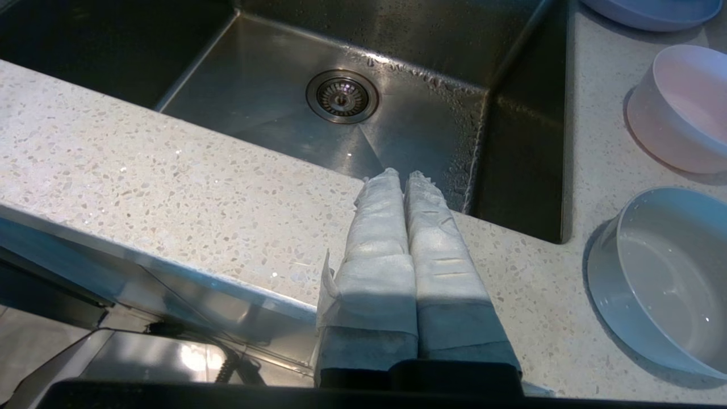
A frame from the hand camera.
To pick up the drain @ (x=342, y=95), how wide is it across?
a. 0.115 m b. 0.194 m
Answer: a. 0.115 m
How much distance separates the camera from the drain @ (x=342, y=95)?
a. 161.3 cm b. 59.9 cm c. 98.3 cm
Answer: b. 59.9 cm
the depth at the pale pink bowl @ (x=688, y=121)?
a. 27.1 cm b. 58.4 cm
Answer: a. 27.1 cm
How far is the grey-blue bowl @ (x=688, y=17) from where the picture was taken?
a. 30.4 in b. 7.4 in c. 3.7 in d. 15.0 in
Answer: d. 15.0 in
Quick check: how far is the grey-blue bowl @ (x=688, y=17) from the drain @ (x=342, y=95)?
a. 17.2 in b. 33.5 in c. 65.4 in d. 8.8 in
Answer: a. 17.2 in
